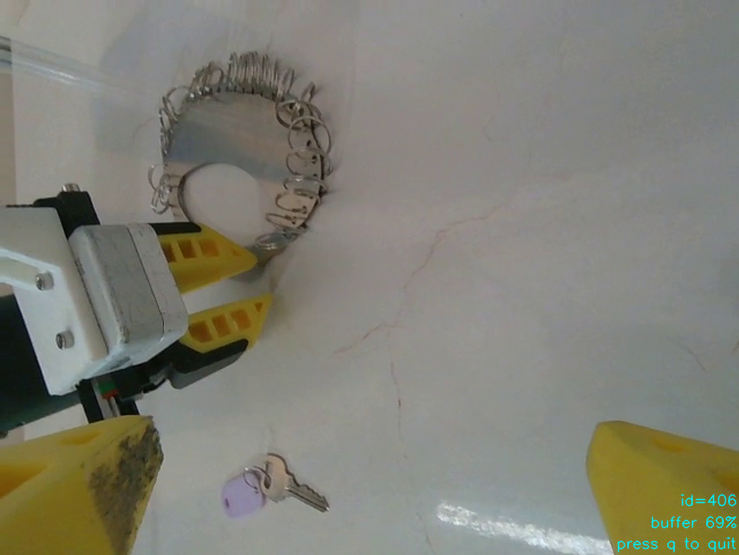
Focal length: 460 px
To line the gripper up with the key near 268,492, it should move 6 cm left and 16 cm down.
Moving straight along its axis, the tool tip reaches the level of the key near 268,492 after 11 cm.
